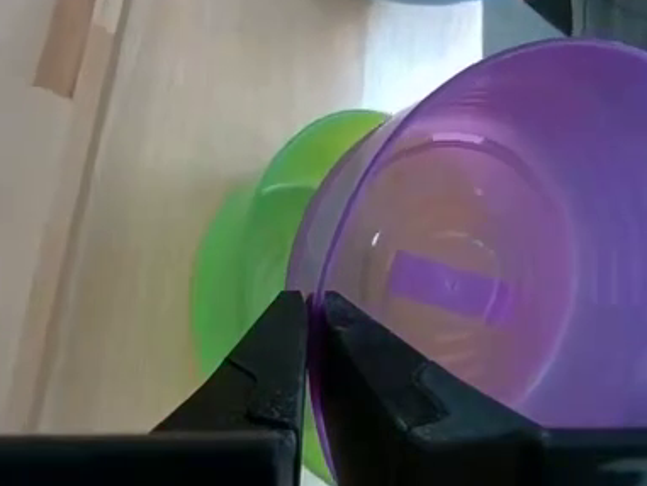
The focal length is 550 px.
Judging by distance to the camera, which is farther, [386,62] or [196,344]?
[386,62]

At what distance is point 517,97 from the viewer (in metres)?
0.14

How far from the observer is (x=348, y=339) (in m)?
0.09

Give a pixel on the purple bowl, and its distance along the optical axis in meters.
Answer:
[542, 264], 0.162 meters

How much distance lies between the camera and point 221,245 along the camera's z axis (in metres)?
0.18

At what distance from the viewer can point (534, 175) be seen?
15.4 cm

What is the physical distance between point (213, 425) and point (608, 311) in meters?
0.14

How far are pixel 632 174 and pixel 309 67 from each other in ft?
0.41

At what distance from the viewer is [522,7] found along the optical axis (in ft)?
8.04

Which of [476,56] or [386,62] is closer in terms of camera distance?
[386,62]

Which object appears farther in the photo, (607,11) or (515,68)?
(607,11)

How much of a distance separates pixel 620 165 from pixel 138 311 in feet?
0.45

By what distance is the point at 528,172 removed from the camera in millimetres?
153

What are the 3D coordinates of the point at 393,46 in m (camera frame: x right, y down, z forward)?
(0.032, -0.093, 0.264)

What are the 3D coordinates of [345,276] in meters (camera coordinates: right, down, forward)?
(0.005, 0.008, 0.140)

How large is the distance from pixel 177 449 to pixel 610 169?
0.14 meters

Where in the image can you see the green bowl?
[257,264]

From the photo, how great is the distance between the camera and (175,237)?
0.17 meters

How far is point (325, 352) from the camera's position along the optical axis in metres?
0.09
